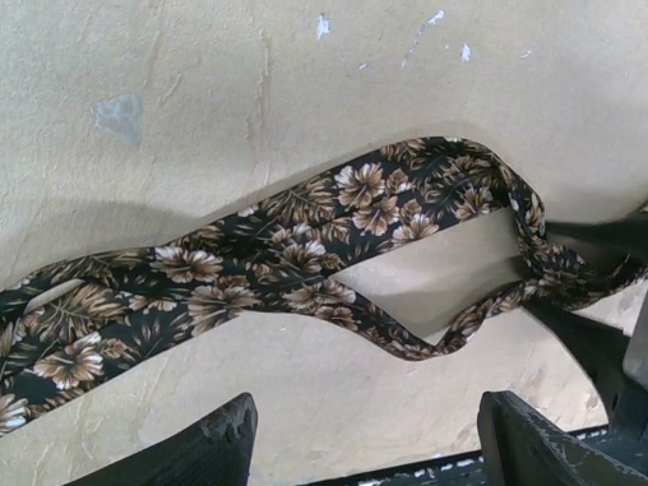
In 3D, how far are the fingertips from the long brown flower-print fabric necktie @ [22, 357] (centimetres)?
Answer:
It's 14.6 centimetres.
